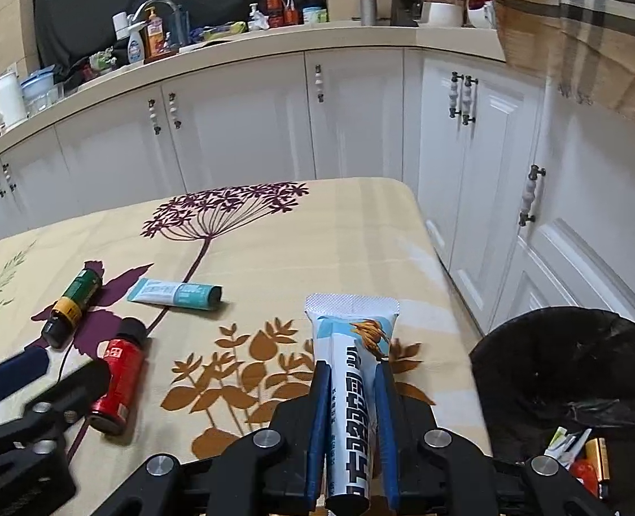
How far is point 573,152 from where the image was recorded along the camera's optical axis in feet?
1.300

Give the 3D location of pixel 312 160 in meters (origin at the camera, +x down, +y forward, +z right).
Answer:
(-0.312, 1.090, -0.018)

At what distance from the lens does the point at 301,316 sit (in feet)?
0.657

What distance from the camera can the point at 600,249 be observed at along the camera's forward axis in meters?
0.369

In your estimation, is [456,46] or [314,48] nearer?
[456,46]

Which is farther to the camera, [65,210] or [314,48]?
[65,210]

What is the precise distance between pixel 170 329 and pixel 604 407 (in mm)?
407

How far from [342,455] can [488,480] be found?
4.0 cm

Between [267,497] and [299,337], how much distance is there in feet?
0.408

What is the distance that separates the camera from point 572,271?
0.438 m

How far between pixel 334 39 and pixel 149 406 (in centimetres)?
98.4

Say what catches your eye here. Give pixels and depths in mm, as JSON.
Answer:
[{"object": "white tube", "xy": [353, 407], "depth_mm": 97}]

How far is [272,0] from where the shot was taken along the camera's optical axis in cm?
121.3

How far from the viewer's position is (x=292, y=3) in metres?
1.236

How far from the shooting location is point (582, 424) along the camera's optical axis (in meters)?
0.248

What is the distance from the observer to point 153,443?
0.141 metres

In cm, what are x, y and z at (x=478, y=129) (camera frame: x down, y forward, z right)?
(-29.1, 67.2, 34.6)

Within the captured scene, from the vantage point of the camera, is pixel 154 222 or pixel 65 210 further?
pixel 65 210
